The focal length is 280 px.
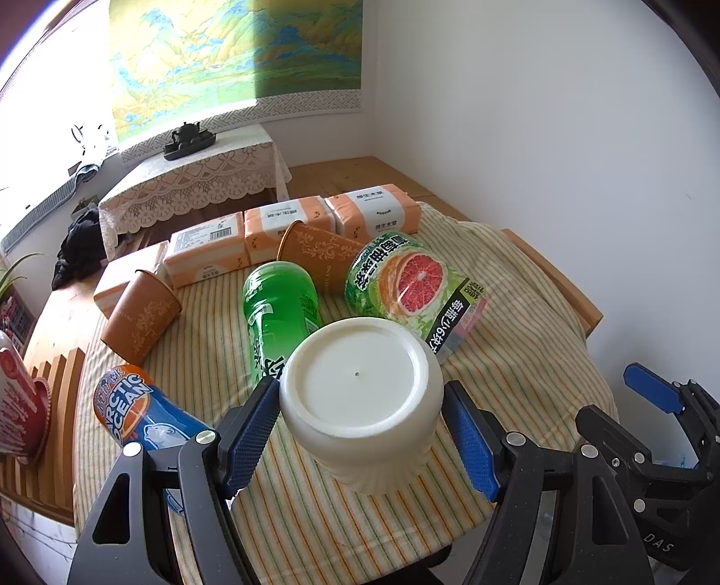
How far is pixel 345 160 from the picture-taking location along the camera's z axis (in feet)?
5.226

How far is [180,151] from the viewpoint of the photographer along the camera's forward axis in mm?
797

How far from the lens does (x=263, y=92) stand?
3.661ft

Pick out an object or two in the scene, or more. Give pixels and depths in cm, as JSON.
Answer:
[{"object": "grapefruit-label bottle", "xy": [405, 284], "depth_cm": 20.0}, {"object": "green bottle", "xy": [279, 306], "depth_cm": 20.2}, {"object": "cream white cup", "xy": [360, 401], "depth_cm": 9.9}, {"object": "striped tablecloth", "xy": [518, 342], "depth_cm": 24.9}, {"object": "blue Arctic Ocean bottle", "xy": [135, 414], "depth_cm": 12.7}]

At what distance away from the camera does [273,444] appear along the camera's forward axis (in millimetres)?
185

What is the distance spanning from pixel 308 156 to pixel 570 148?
1.440m

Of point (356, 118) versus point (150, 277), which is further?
point (356, 118)

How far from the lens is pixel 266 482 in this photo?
164 mm

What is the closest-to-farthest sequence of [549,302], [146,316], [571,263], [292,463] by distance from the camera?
1. [292,463]
2. [146,316]
3. [549,302]
4. [571,263]

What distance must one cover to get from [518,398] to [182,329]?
34.6 centimetres

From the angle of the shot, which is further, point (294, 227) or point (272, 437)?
point (294, 227)

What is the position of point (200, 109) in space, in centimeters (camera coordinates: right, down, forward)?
(-87.8, -107.6, 102.6)

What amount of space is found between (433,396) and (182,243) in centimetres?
34.3

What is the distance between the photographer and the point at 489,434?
78mm

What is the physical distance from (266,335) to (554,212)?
89.6 cm

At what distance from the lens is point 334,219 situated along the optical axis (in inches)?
13.13

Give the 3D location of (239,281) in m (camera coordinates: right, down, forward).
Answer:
(-0.148, -0.030, 0.312)

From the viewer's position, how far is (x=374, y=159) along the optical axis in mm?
1630
